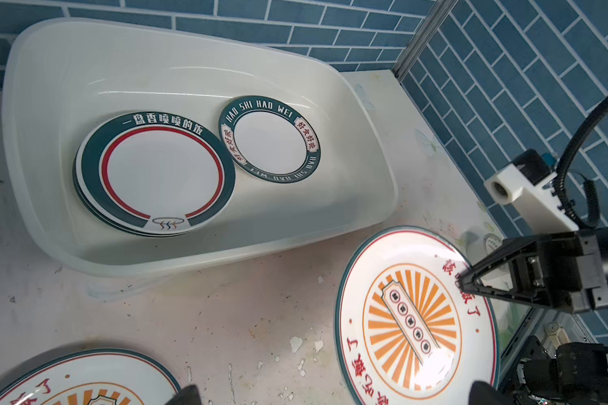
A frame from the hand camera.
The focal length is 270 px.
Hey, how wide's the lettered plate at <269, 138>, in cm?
18.0
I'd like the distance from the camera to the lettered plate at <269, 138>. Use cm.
49.6
